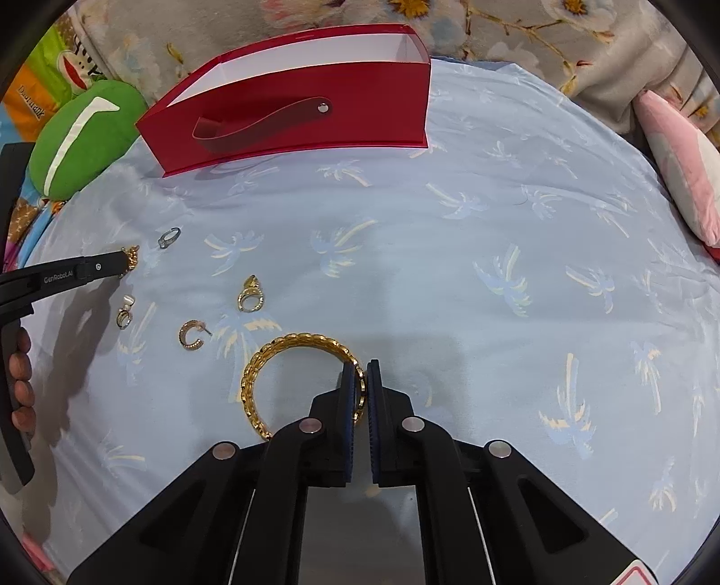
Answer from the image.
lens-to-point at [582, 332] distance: 0.131 m.
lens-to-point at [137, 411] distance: 0.116 m.
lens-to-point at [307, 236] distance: 0.180 m.
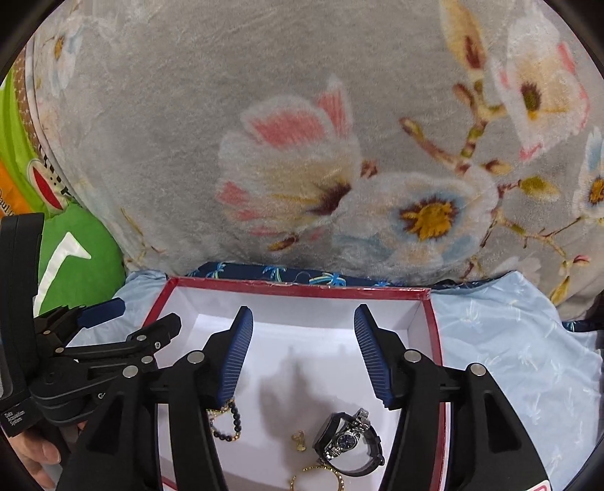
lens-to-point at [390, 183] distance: 0.227 m.
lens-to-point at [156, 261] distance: 0.425 m.
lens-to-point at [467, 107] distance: 0.140 m.
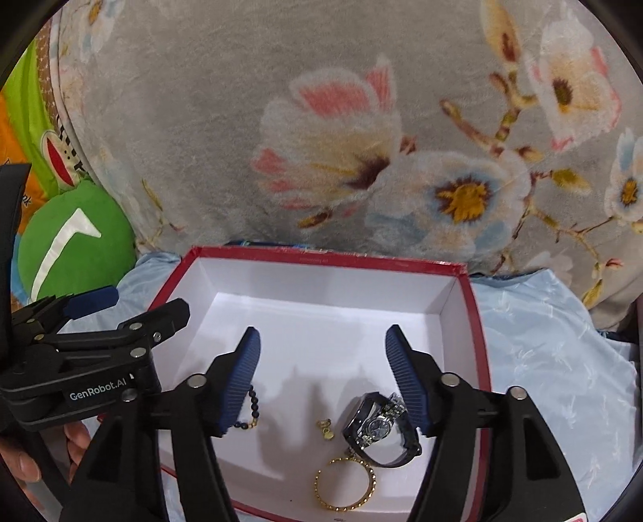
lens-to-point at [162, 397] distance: 0.067 m.
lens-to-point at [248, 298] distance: 0.338 m.
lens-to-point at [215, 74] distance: 0.190 m.
